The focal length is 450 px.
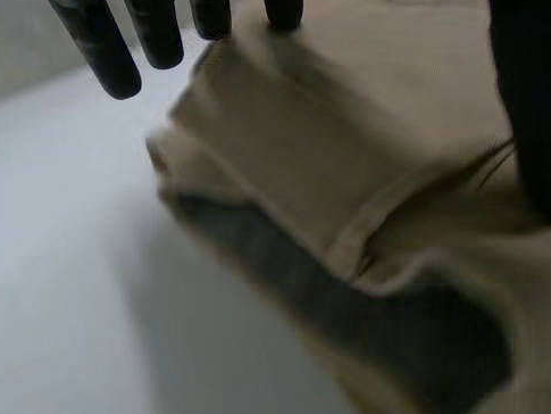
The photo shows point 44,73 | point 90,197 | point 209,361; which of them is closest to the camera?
point 209,361

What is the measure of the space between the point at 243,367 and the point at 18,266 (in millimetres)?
207

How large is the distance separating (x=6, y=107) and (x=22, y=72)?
0.160ft

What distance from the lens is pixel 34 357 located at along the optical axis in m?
0.313

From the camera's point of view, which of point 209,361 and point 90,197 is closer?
point 209,361

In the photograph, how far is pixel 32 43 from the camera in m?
0.539

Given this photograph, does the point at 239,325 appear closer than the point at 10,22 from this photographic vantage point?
Yes

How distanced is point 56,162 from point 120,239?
0.455 feet

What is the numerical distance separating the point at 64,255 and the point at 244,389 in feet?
0.624

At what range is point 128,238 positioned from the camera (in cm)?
37.5

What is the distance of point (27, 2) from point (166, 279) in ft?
1.306

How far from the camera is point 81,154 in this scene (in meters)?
0.458

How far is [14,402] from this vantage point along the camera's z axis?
29.4cm

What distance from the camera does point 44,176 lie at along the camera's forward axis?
1.433 ft

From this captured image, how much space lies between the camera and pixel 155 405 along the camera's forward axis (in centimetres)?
28.3

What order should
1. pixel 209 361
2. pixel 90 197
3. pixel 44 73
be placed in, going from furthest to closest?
pixel 44 73, pixel 90 197, pixel 209 361

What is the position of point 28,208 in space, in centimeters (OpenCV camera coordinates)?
(-22.2, 0.1, 41.1)

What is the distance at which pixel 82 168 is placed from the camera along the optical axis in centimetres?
44.1

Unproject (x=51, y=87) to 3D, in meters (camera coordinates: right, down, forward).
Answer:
(-0.272, -0.146, 0.550)

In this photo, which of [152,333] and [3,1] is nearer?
[152,333]

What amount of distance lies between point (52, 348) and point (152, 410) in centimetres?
9.0

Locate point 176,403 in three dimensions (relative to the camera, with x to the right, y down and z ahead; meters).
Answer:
(-0.061, 0.122, 0.283)

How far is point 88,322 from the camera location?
327 mm
